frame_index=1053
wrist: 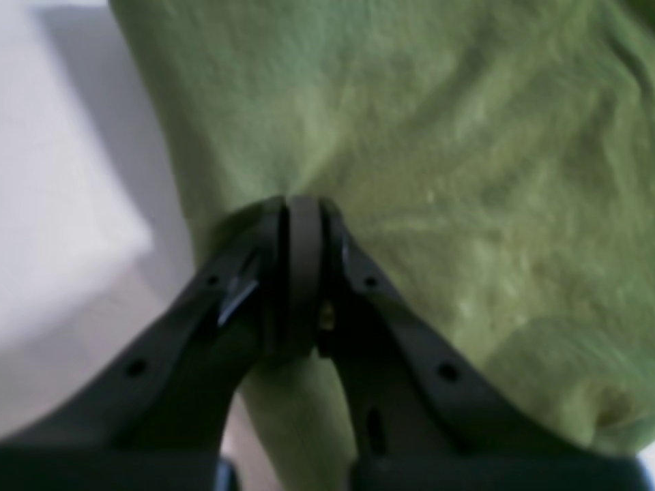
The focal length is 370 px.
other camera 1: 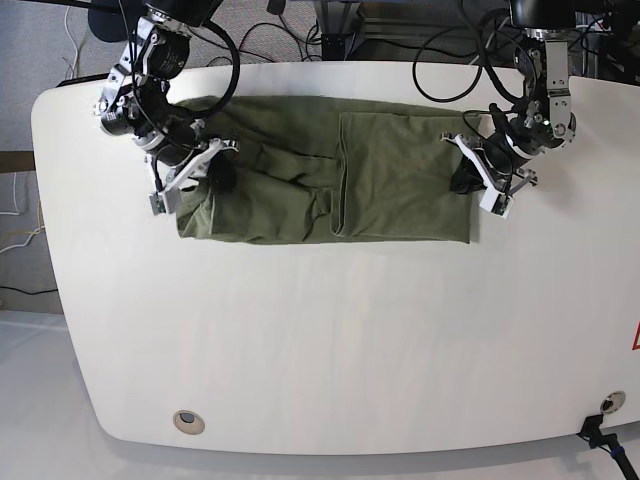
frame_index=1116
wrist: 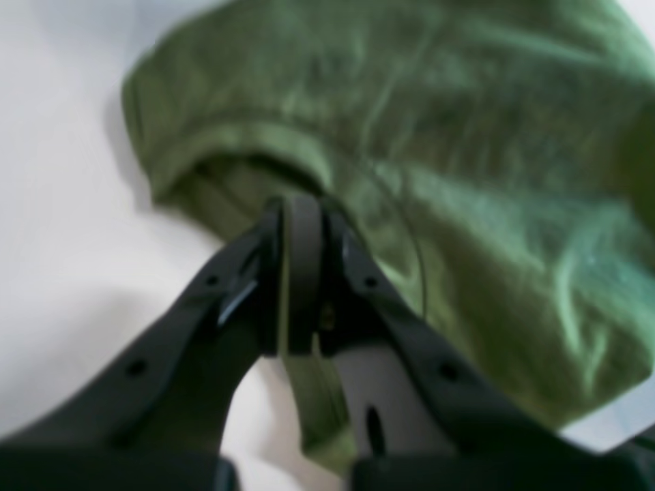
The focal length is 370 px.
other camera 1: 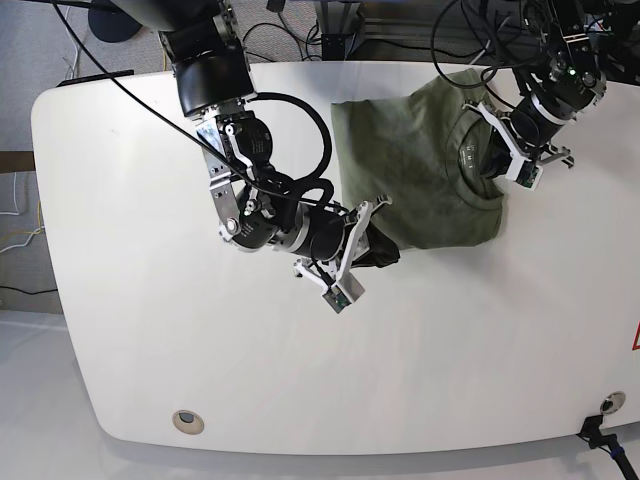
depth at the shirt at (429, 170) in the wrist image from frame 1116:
0.236 m.
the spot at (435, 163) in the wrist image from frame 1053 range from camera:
0.148 m.
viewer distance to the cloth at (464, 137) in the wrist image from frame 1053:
0.152 m.
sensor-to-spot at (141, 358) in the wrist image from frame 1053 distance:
0.061 m.
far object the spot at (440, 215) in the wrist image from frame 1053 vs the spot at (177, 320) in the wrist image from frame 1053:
The spot at (440, 215) in the wrist image from frame 1053.
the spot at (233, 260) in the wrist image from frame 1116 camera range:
0.091 m.
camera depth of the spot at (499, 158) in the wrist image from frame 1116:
0.246 m.
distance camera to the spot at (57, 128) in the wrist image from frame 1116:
0.208 m.
